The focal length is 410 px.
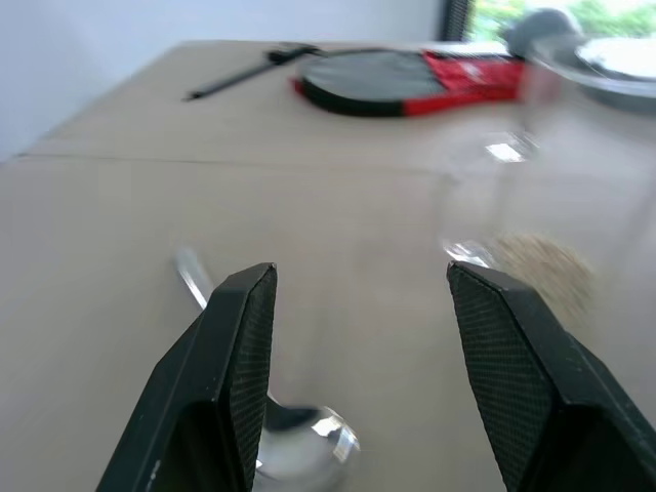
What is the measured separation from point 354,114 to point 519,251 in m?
0.237

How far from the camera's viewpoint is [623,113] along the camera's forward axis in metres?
0.375

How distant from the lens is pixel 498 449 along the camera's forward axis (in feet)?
0.243

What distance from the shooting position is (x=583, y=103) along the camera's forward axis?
397 mm

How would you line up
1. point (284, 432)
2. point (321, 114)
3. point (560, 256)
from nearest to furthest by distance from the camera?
point (284, 432) → point (560, 256) → point (321, 114)

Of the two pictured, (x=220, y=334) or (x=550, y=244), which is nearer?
(x=220, y=334)

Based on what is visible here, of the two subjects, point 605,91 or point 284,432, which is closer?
point 284,432

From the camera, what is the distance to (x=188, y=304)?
0.664ft

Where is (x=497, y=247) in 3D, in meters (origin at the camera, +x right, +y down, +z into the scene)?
(0.093, 0.001, 0.226)

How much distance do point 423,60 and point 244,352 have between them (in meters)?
0.486

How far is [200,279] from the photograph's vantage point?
216 millimetres

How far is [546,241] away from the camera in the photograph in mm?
224

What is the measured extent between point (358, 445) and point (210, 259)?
0.133 m

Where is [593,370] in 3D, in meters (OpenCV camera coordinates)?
(0.040, 0.019, 0.060)

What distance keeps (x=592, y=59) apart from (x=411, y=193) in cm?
33.4

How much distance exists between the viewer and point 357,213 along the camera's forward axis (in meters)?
0.262

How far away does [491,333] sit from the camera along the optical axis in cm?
7.7
